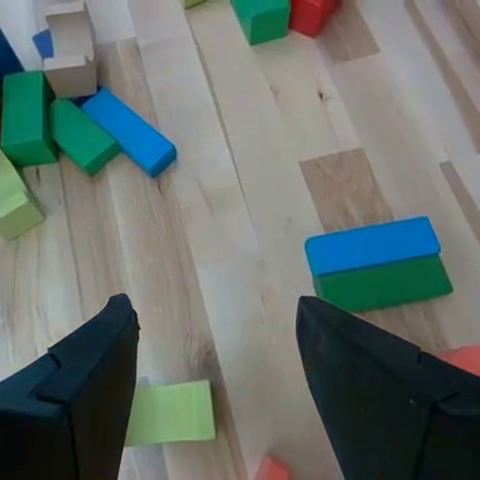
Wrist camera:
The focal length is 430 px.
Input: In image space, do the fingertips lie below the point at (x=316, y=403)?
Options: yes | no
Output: no
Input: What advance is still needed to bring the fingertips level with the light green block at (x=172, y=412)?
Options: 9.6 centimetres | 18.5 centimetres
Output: 9.6 centimetres
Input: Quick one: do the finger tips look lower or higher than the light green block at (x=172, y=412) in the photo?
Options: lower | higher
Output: higher
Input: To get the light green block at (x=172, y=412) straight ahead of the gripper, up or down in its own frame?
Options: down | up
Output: down
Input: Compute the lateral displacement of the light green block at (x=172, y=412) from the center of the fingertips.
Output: Left by 1.3 centimetres
